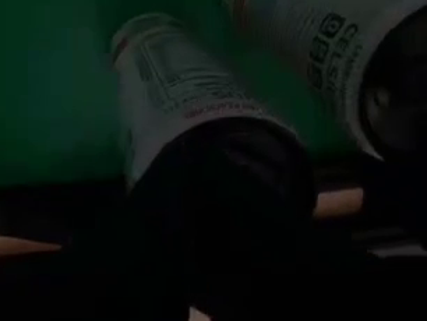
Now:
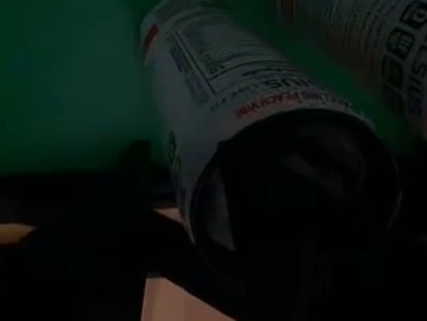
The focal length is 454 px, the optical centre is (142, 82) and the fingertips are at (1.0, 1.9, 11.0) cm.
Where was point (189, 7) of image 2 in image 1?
[155, 26]
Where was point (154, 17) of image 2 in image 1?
[124, 32]
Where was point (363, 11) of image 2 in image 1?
[293, 23]
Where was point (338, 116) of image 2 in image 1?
[262, 122]
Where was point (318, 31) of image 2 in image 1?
[263, 41]
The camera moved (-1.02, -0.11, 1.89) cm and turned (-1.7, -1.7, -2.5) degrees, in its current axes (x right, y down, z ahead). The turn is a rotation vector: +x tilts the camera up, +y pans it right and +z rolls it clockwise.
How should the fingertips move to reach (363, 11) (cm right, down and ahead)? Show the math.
In image 1: (293, 23)
Lens distortion: small
Without the rotation = (293, 23) rotated by (1.7, 1.7, 2.5) degrees = (312, 16)
Shift in x = 312 − 363 = -51 px
Pixels from centre = 312 − 142 = 170 px
Depth = (focal length × move right − pixels from centre × move ahead) / shift = (454 × (-1.02) − 170 × 1.89) / (-51) = (-463.08 − 321.3) / (-51) = -784.38 / (-51) = 15.4 cm
Right of the camera = (x − centre x) × depth / focal length = (363 − 142) × 15.4 / 454 = 7.5 cm
Down from the camera = (y − centre y) × depth / focal length = (11 − 82) × 15.4 / 454 = -2.4 cm
From the fingertips = (right, down, depth) − fingertips = (7.5, -2.4, 15.4) − (1.0, 1.9, 11.0) = (6.5, -4.3, 4.4) cm
Would the fingertips close on that exact spot? no
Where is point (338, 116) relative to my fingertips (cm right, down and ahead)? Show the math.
In image 1: (262, 122)
Lens distortion: small
Without the rotation = (262, 122) rotated by (1.7, 1.7, 2.5) degrees = (275, 114)
Shift in x = 275 − 338 = -63 px
Pixels from centre = 275 − 142 = 133 px
Depth = (focal length × move right − pixels from centre × move ahead) / shift = (454 × (-1.02) − 133 × 1.89) / (-63) = (-463.08 − 251.37) / (-63) = -714.45 / (-63) = 11.3 cm
Right of the camera = (x − centre x) × depth / focal length = (338 − 142) × 11.3 / 454 = 4.9 cm
Down from the camera = (y − centre y) × depth / focal length = (116 − 82) × 11.3 / 454 = 0.8 cm
From the fingertips = (right, down, depth) − fingertips = (4.9, 0.8, 11.3) − (1.0, 1.9, 11.0) = (3.9, -1.1, 0.3) cm
Would the fingertips close on that exact spot? maybe
